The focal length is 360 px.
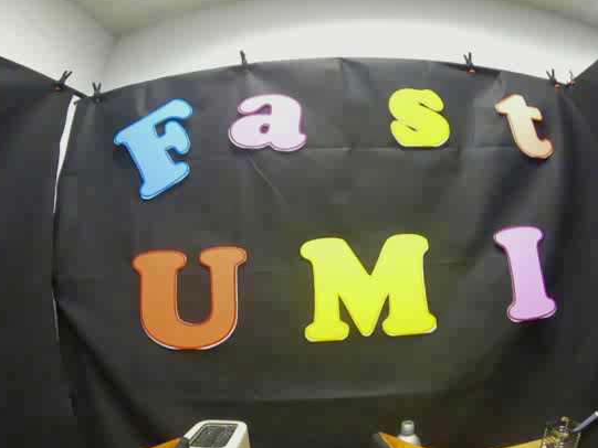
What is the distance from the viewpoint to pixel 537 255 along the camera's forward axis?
84.9cm

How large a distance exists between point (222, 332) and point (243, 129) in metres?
0.708

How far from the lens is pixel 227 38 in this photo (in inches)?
63.01

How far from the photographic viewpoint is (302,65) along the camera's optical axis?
3.999ft

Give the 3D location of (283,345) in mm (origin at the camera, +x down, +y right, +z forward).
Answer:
(350, -39, 845)

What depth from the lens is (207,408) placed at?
769 millimetres

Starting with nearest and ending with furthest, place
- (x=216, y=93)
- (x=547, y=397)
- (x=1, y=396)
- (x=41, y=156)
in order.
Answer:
(x=1, y=396)
(x=547, y=397)
(x=41, y=156)
(x=216, y=93)

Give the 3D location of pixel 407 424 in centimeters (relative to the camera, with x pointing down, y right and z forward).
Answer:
(41.5, 21.1, 53.9)

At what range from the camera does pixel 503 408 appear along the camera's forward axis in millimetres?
710

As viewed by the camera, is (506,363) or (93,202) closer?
(506,363)

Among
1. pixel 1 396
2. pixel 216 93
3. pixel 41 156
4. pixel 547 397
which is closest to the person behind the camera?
pixel 1 396

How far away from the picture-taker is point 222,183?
1.028 metres

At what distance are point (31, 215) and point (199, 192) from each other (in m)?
0.541

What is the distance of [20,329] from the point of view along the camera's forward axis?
689 mm

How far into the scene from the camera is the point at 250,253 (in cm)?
94.7

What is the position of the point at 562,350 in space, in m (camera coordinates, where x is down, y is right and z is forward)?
(0.351, 0.746, 0.727)

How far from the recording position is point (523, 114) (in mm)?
1016

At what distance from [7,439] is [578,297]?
1.616 m

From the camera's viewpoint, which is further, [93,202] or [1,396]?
[93,202]

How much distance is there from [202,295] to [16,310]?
0.544 metres

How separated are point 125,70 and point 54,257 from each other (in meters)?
1.263

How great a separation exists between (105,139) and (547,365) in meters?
1.616

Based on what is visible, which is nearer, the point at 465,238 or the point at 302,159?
the point at 465,238
